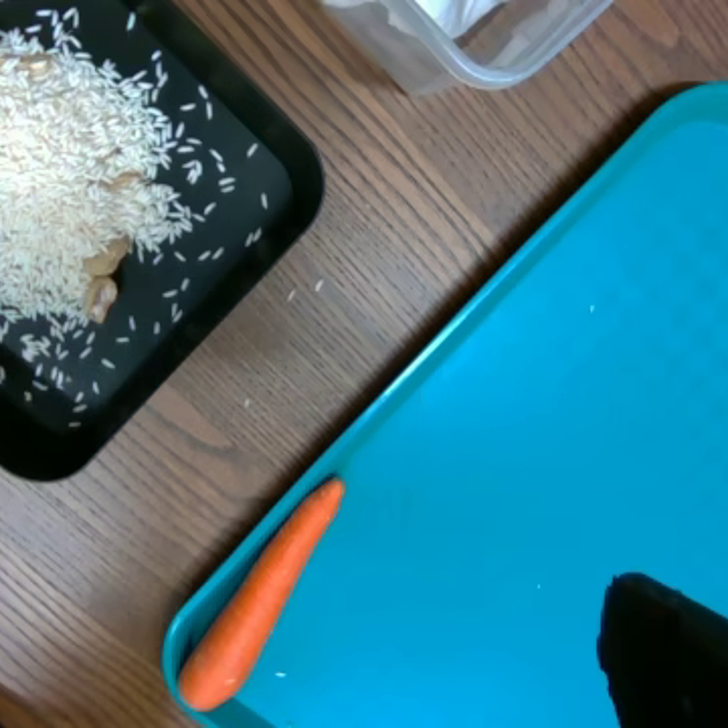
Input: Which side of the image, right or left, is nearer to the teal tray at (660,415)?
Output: right
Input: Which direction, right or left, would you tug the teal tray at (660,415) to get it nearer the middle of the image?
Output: left
